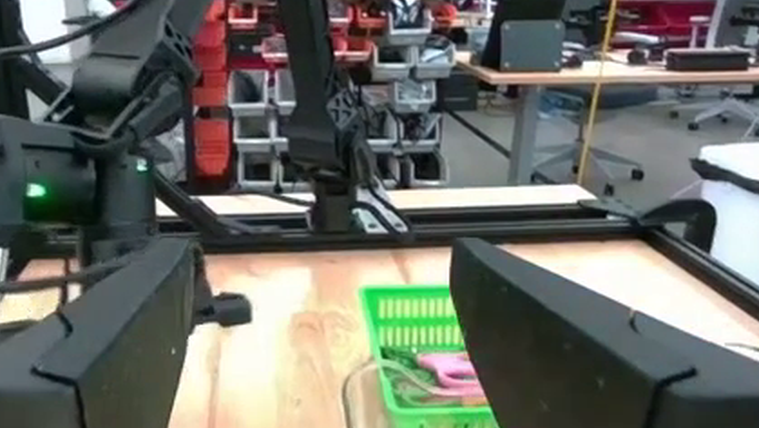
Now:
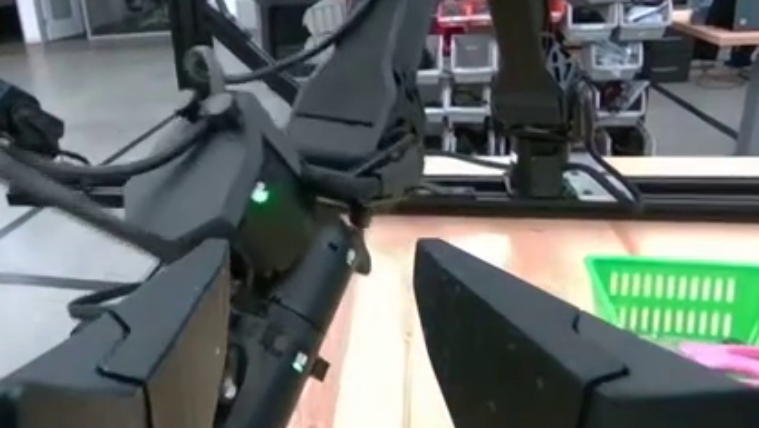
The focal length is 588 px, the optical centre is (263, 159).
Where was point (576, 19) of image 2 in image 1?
[381, 58]
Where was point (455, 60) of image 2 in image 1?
[279, 93]
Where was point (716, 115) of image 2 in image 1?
[498, 138]
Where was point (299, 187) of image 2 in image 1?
moved
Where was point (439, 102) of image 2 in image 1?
[266, 133]
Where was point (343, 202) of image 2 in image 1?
moved
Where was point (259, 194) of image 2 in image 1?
moved
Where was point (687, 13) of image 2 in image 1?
[467, 55]
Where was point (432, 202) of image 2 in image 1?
[243, 241]
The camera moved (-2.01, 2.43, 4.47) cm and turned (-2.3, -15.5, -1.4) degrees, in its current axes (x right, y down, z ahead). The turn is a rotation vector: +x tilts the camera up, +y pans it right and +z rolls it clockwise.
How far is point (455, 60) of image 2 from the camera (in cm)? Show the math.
Match in image 1: (279, 93)
Lens distortion: small
With the camera's turn undone = (279, 93) rotated by (2.3, 15.5, 1.4) degrees = (446, 68)
Parallax in x = 446 − 455 = -9 px, too small to triangulate
Depth ≈ 199.1 cm
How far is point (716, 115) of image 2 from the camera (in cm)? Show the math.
Match in image 1: (498, 138)
Lens distortion: small
With the camera's turn undone = (498, 138) rotated by (2.3, 15.5, 1.4) degrees = (712, 118)
Parallax in x = 712 − 716 = -4 px, too small to triangulate
Depth ≈ 337.5 cm
